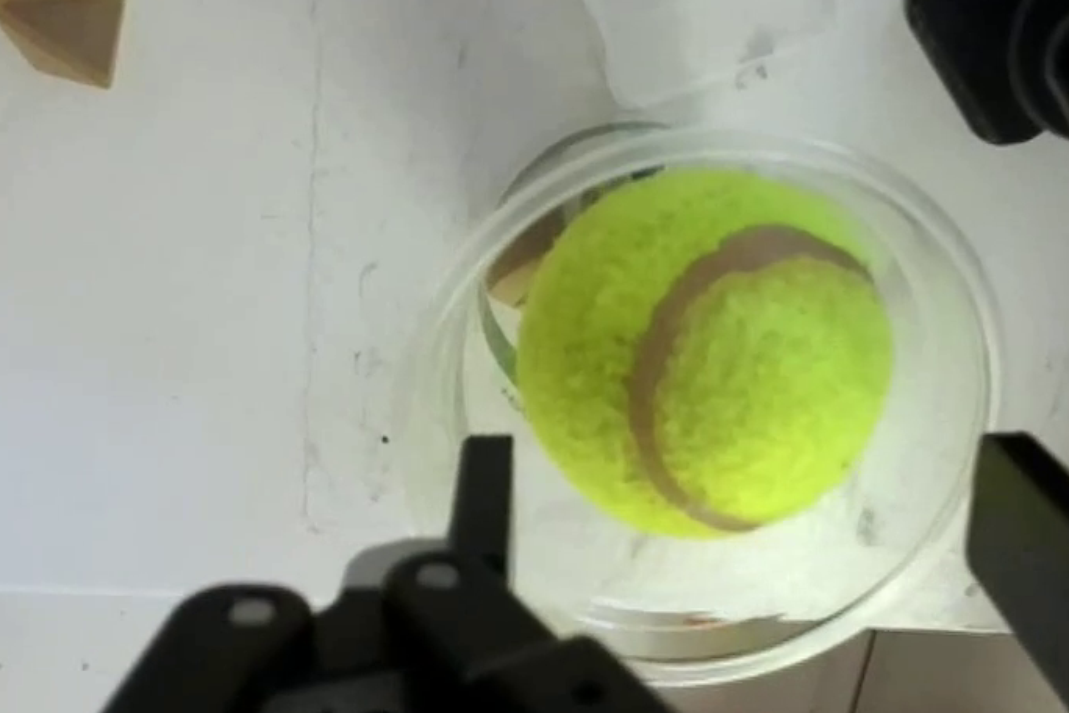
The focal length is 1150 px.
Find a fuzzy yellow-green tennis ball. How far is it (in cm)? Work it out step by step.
Location: (702, 335)
Endpoints: (524, 409), (878, 295)
Apparent size = √((878 − 524)² + (409 − 295)²) = 372 px
Real size ≈ 5.8 cm
Depth = focal length × real size / apparent size = 1150 × 5.8 / 372 = 17.9 cm
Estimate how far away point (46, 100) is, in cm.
25.2
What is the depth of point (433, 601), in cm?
11.6
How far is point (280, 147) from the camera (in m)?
0.260
